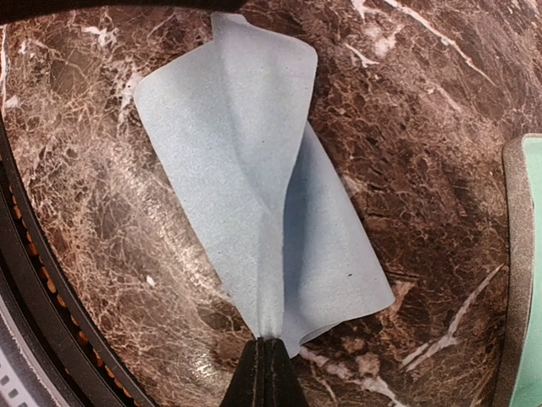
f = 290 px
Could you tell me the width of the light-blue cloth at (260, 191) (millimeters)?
Close to 62 millimeters.
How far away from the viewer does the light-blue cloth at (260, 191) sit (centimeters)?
The camera is 11.4 centimeters from the light-blue cloth at (260, 191).
